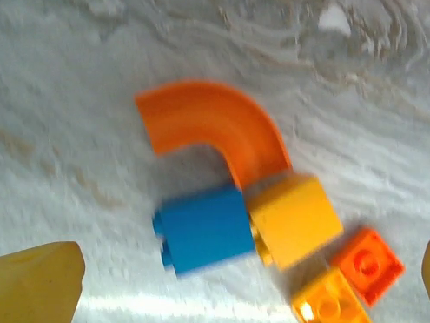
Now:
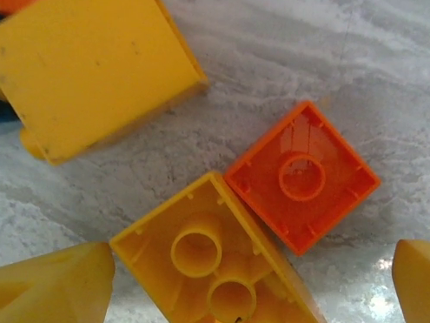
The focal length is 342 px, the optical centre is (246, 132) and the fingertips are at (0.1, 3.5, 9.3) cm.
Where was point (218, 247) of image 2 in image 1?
[338, 308]
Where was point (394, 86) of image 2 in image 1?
[404, 216]
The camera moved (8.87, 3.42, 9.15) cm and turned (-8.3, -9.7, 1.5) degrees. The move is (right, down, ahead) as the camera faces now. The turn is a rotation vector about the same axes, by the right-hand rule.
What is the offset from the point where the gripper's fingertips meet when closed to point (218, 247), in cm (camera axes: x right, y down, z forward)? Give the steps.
Same point in image 1: (338, 308)
Lens distortion: small
Without the rotation = (338, 308) rotated by (8.3, 9.7, -1.5) degrees = (400, 255)
Parallax in x = 400 - 218 = 182 px
Pixels from centre = 400 - 246 = 154 px
Depth = (focal length * move right - pixels from centre * move ahead) / parallax = (342 * 8.87 - 154 * 9.15) / 182 = (3033.54 - 1409.1) / 182 = 1624.44 / 182 = 8.9 cm
Right of the camera = (x - centre x) * depth / focal length = (218 - 246) * 8.9 / 342 = -0.7 cm
Down from the camera = (y - centre y) * depth / focal length = (247 - 132) * 8.9 / 342 = 3.0 cm
From the fingertips = (right, down, depth) - fingertips = (-0.7, 3.0, 8.9) - (0.1, 3.5, 9.3) = (-0.8, -0.5, -0.4) cm
Is that point where the fingertips would close? yes
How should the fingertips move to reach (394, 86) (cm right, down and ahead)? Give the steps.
Same point in image 1: (404, 216)
Lens distortion: small
Without the rotation = (404, 216) rotated by (8.3, 9.7, -1.5) degrees = (478, 165)
Parallax in x = 478 - 394 = 84 px
Pixels from centre = 478 - 246 = 232 px
Depth = (focal length * move right - pixels from centre * move ahead) / parallax = (342 * 8.87 - 232 * 9.15) / 84 = (3033.54 - 2122.8) / 84 = 910.74 / 84 = 10.8 cm
Right of the camera = (x - centre x) * depth / focal length = (394 - 246) * 10.8 / 342 = 4.7 cm
Down from the camera = (y - centre y) * depth / focal length = (86 - 132) * 10.8 / 342 = -1.5 cm
From the fingertips = (right, down, depth) - fingertips = (4.7, -1.5, 10.8) - (0.1, 3.5, 9.3) = (4.6, -5.0, 1.5) cm
Is that point where the fingertips would close? no
